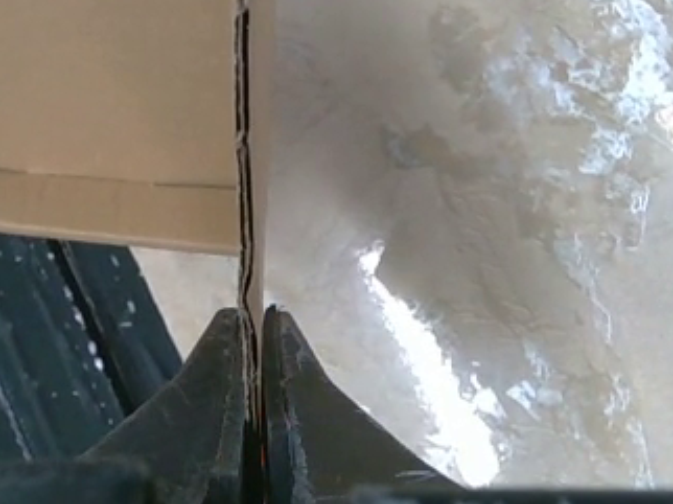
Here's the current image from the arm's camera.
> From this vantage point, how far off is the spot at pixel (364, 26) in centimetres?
36.1 centimetres
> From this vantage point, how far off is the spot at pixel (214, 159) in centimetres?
28.4 centimetres
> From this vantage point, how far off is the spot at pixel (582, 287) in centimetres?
34.1 centimetres
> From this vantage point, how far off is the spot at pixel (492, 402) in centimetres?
35.5 centimetres
